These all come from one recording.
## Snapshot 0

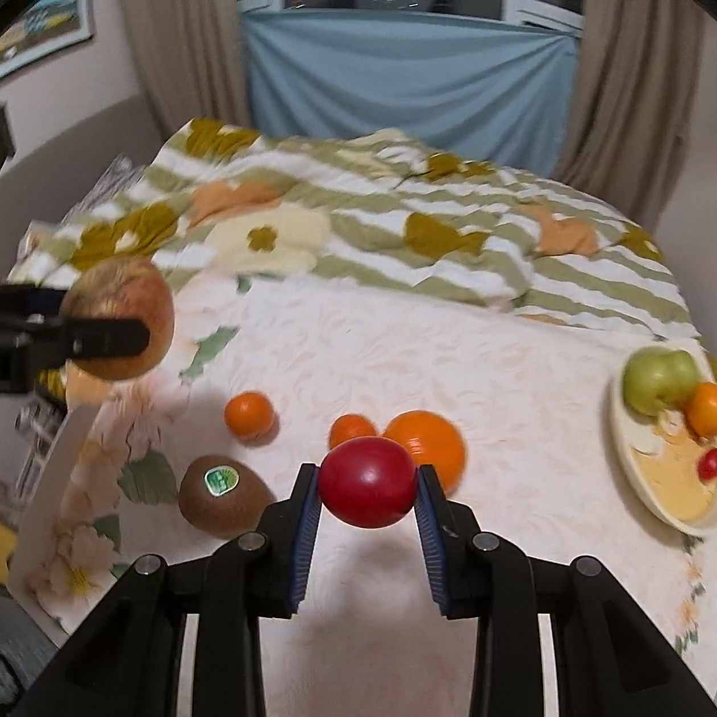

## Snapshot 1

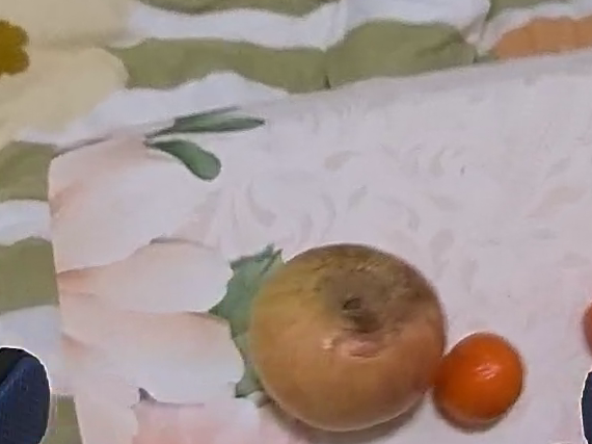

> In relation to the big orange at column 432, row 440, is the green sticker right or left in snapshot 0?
left
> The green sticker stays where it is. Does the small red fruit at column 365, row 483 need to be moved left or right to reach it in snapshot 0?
left
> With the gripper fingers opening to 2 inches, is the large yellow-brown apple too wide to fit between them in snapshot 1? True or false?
true
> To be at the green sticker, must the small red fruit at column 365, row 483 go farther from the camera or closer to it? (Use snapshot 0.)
farther
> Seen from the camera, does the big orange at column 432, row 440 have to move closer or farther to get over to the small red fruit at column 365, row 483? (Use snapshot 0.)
closer
